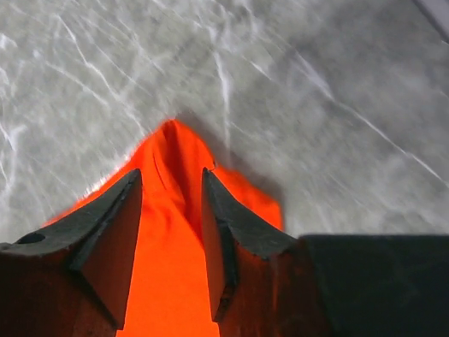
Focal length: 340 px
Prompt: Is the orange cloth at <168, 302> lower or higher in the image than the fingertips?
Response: The orange cloth at <168, 302> is lower in the image.

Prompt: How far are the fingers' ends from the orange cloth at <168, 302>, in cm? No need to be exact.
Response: Close to 14cm.

